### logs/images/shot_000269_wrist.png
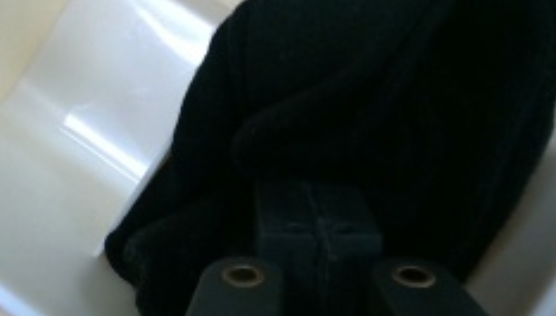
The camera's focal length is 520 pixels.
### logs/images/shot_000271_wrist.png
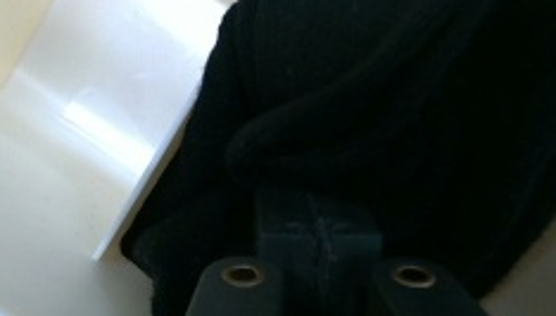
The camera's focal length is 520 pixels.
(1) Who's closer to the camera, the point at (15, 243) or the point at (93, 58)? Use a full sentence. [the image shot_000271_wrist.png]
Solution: Comparing the point at (15, 243) with the point at (93, 58), the nearer to the camera is the point at (15, 243).
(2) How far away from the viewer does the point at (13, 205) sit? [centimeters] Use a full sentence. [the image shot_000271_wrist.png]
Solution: The z-distance from the camera to the point at (13, 205) is 9.0 cm.
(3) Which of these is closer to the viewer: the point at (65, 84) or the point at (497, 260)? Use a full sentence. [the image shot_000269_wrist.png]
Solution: Measured from the camera, the closer of the point at (65, 84) and the point at (497, 260) is the point at (497, 260).
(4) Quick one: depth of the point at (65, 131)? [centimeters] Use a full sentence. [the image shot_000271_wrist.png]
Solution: Relative to the camera, the point at (65, 131) sits at a depth of 13.5 cm.
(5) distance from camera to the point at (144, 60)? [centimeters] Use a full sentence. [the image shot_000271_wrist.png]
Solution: The camera sees the point at (144, 60) at a depth of 13.4 cm.
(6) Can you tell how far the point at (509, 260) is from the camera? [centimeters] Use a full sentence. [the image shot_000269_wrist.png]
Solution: The camera sees the point at (509, 260) at a depth of 7.5 cm.
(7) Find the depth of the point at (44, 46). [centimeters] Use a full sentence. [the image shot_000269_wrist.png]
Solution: The z-distance from the camera to the point at (44, 46) is 14.3 cm.
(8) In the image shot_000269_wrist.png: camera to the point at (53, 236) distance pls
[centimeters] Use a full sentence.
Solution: The range from the camera to the point at (53, 236) is 9.1 cm.
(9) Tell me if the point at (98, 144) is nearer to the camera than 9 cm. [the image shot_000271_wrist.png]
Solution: no
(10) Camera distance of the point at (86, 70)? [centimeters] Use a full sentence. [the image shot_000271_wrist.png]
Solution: Judging by eye, the point at (86, 70) is 13.4 cm from the camera.
